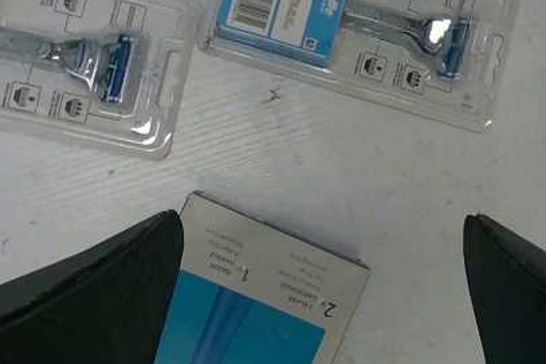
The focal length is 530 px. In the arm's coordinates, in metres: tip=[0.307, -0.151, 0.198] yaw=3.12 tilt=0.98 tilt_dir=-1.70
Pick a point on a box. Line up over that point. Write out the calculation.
Box: at (266, 300)
Spot straight below the gripper: (288, 211)
Offset right in the picture ≈ -0.013 m
Offset up in the picture ≈ -0.048 m
Picture right, in the arm's axes = (cos(yaw), sin(yaw)) = (cos(3.12), sin(3.12)) = (-1.000, 0.022)
Picture up, in the arm's axes = (-sin(yaw), cos(yaw)) = (-0.022, -1.000)
Move = offset right × picture right + offset up × picture up = -0.013 × (-1.000, 0.022) + (-0.048) × (-0.022, -1.000) = (0.014, 0.048) m
New position = tip + move = (0.307, -0.151) + (0.014, 0.048) = (0.321, -0.103) m
Length of the move = √(0.014² + 0.048²) = 0.050 m
Lined up already (within 0.02 m)? 0.050 ≥ 0.02, so no
